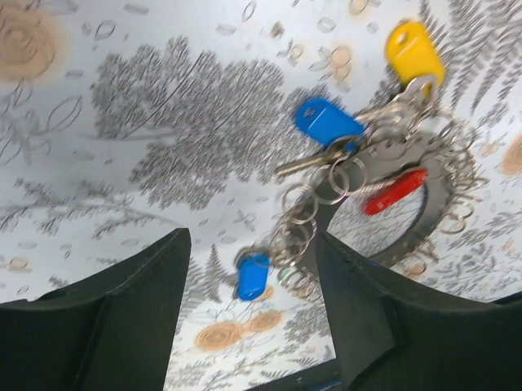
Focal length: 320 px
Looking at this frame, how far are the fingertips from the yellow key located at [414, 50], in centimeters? 13.0 cm.
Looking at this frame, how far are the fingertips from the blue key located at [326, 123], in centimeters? 7.5 cm.
